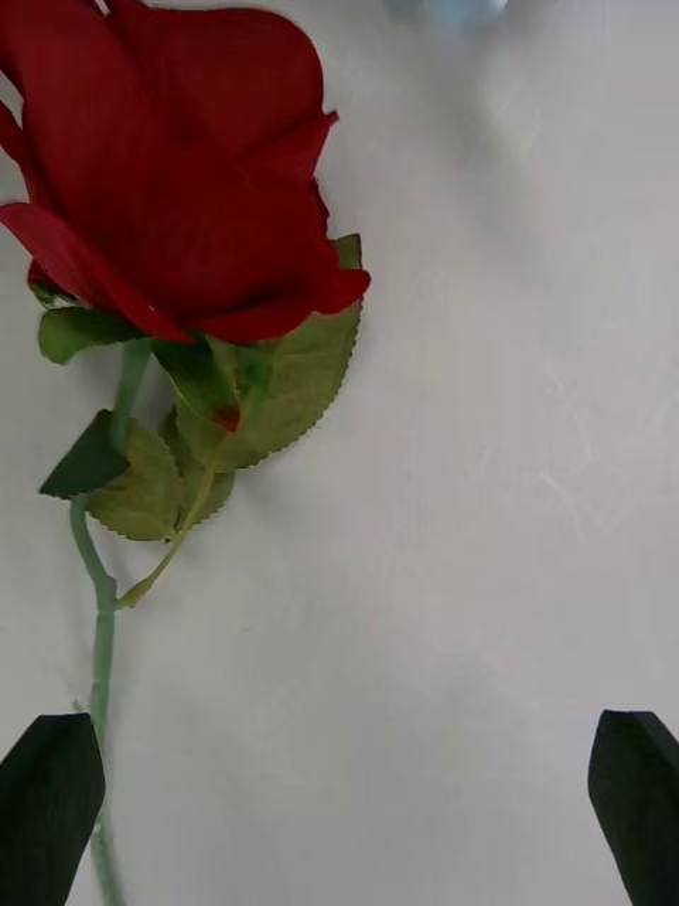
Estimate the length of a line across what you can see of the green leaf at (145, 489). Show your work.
Physical size ≈ 2.9 cm
Endpoints: (121, 534), (168, 448)
Size in the image = √((168 − 121)² + (534 − 448)²) = 98 px
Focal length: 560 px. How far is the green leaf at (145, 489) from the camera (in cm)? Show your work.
Distance = focal length × physical size ÷ size in the image = 560 × 2.9 ÷ 98 = 16.6 cm
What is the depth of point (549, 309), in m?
0.160
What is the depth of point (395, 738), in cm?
19.7
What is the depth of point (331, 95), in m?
0.147
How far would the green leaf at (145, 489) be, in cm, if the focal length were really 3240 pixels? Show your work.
Distance = focal length × physical size ÷ size in the image = 3240 × 2.9 ÷ 98 = 95.9 cm
